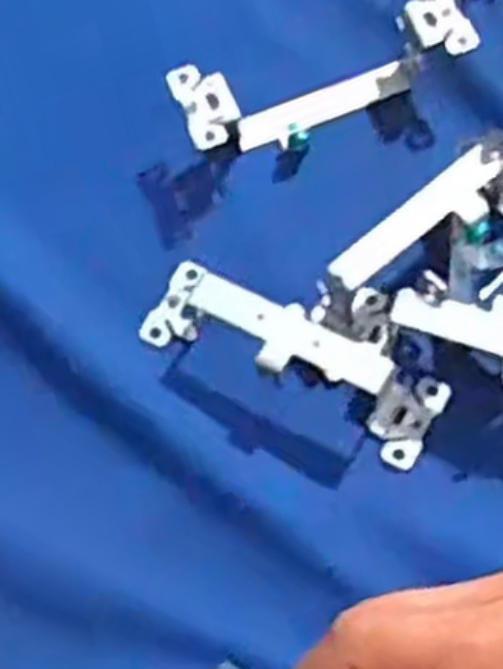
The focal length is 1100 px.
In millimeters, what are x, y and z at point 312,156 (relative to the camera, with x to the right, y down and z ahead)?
(23, -65, 413)

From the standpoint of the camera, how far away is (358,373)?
0.349 meters

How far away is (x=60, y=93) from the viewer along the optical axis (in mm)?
423

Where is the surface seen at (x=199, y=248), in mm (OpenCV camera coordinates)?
(-19, -31, 402)

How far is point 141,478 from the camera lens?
0.368m

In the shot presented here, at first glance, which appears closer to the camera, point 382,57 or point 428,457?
point 428,457

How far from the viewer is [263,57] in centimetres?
42.6

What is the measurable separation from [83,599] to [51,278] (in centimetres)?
11.7

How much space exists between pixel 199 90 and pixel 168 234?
0.168ft

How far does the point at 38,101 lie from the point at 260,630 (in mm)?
213

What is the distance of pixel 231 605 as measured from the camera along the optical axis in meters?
0.347

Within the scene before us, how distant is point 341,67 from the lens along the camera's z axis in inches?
16.67

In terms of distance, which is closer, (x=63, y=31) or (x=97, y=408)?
(x=97, y=408)

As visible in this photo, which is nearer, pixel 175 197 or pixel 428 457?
pixel 428 457

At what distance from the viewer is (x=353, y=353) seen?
0.352m

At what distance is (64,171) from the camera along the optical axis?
0.412 m

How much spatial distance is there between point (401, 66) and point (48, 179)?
0.138m

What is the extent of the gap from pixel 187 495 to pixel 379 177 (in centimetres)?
13.8

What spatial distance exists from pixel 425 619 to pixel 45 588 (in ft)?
0.442

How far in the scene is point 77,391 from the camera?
38.1 cm

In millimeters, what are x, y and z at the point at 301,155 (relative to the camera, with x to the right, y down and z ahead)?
(19, -65, 412)
